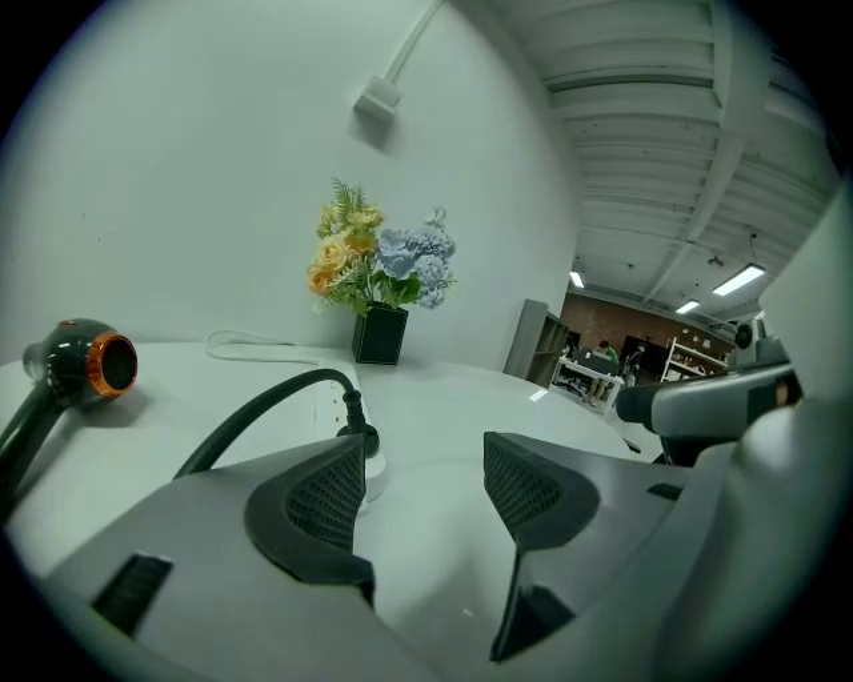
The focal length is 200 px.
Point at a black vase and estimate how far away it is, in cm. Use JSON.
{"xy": [377, 340], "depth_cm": 40.1}
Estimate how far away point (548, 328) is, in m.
1.192
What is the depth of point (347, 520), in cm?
7.1
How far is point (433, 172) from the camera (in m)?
0.471
